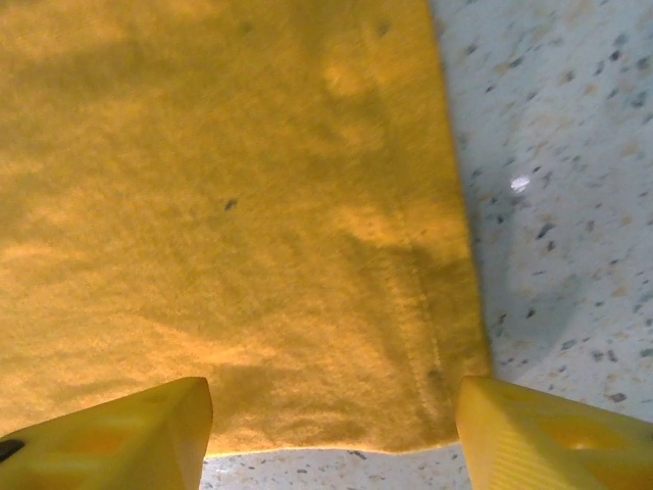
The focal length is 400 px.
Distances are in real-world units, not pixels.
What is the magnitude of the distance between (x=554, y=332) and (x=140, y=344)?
0.11 m

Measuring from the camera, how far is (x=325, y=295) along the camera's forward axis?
0.10 meters

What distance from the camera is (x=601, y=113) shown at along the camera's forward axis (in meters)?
0.08

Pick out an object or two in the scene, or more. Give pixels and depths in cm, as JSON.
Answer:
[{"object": "hem", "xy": [408, 306], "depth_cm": 9.9}]

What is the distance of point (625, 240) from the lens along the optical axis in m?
0.09

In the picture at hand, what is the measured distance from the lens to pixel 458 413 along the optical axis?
0.309 feet

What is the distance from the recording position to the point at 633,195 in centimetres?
8.3

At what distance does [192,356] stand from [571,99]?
112mm

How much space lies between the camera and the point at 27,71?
0.09m

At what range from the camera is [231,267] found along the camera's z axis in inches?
3.96

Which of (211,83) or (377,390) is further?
(377,390)

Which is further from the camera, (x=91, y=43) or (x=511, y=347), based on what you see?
(x=511, y=347)

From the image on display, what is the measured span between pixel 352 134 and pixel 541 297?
60 mm

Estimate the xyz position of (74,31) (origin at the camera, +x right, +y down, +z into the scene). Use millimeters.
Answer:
(-51, -44, 80)

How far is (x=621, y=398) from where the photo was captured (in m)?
0.11

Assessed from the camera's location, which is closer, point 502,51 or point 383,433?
point 502,51

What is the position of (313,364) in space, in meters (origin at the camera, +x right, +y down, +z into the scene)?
(-0.004, 0.032, 0.111)
